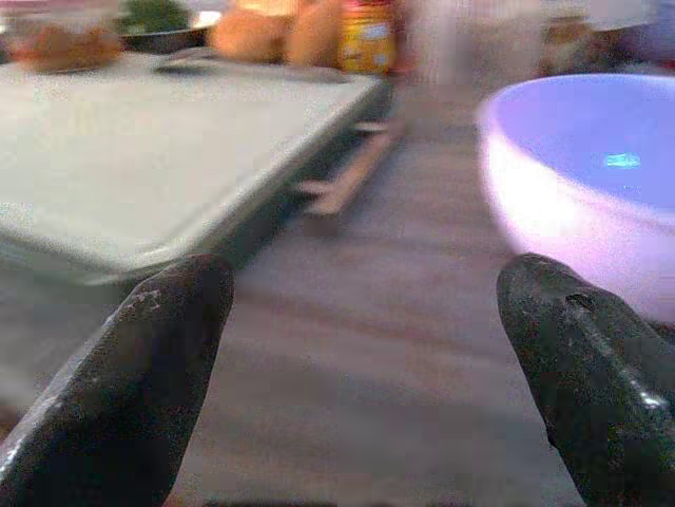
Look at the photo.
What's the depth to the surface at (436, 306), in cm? 17.4
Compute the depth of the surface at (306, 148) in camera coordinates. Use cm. 24.7
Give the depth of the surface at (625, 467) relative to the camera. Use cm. 5.9
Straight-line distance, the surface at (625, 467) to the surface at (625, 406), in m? 0.009
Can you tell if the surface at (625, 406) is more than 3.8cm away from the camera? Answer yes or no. yes
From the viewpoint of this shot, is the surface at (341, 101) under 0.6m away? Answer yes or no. yes
